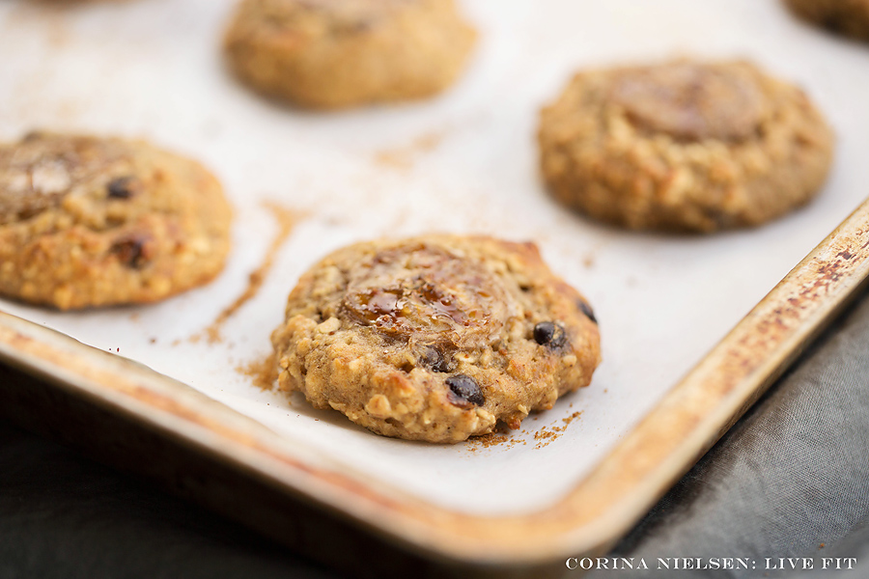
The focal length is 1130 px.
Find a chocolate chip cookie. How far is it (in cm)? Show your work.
Location: (436, 337)
Opposite edges: (271, 337), (599, 337)
Span in the image = 599 - 271 = 328 px
Actual span ≈ 6.9 cm
Distance from the camera = focal length × actual span / span in the image = 1130 × 6.9 / 328 = 23.8 cm
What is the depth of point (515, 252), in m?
0.260
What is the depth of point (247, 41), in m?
0.332
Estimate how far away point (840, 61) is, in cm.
33.9
